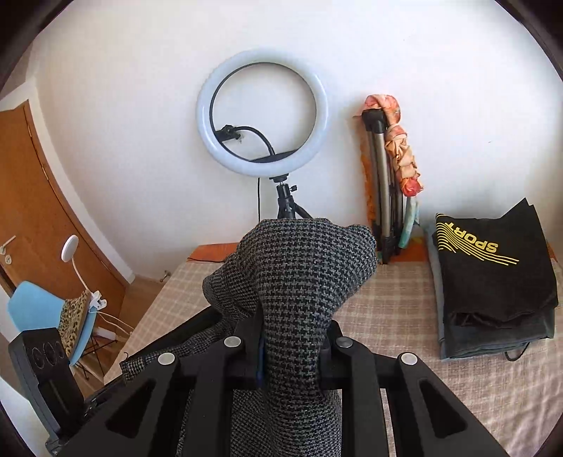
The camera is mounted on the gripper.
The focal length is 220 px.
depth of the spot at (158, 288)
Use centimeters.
It's 133.2 cm away.
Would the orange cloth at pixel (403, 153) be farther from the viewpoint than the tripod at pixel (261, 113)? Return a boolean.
false
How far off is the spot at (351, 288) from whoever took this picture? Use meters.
About 0.089 m.
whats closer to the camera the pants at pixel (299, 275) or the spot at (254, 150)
Going with the pants at pixel (299, 275).
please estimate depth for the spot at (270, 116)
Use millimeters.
Roughly 369 mm.
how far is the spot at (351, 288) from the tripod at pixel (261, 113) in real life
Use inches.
Best guess: 15.6 in.
